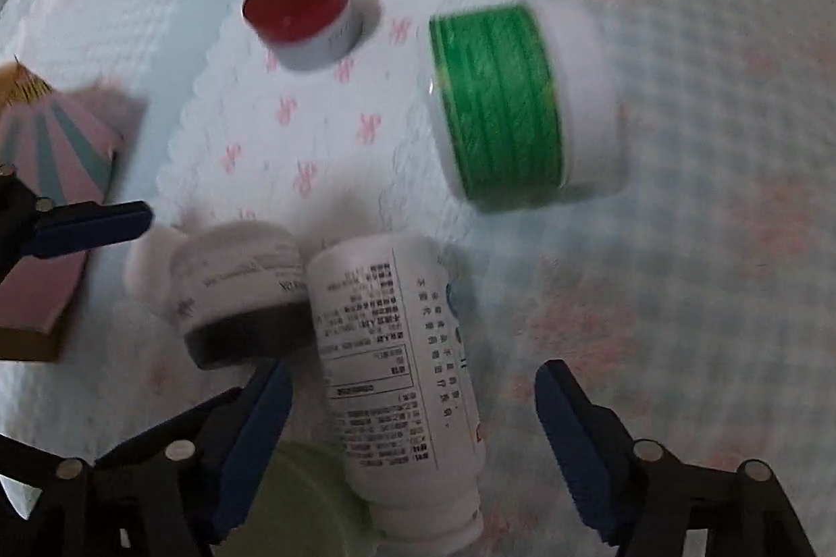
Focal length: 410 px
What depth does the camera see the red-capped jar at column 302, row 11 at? About 6.1 inches
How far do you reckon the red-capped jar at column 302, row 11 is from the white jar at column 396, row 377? About 6.2 inches
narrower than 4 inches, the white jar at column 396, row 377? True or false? True
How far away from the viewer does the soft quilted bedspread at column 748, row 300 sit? About 4.8 inches
